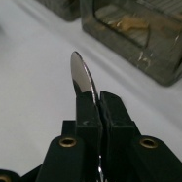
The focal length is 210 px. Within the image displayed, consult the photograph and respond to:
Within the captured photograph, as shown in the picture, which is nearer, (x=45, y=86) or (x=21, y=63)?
(x=45, y=86)

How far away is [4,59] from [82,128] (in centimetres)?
23.1

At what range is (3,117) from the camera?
0.690ft

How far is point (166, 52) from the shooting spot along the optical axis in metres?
0.197

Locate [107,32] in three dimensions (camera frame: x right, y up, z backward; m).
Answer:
(0.019, 0.069, -0.253)

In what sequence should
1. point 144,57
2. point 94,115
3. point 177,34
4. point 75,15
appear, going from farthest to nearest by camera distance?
point 75,15 > point 144,57 > point 177,34 > point 94,115

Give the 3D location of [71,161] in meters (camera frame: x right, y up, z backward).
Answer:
(-0.006, -0.020, -0.060)

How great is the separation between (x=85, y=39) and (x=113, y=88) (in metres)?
0.094

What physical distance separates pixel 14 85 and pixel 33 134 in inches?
2.87

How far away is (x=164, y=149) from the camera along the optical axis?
0.067 meters

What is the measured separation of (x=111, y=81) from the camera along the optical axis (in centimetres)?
23.5

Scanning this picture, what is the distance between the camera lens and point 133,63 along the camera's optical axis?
244mm

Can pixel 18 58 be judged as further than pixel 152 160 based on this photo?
Yes

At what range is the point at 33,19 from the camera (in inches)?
12.90

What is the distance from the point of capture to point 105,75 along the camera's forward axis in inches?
9.47

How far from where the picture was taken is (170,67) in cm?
20.6

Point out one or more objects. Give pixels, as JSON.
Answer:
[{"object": "fork", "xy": [81, 75]}]

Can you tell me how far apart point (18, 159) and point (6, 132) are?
0.032 metres
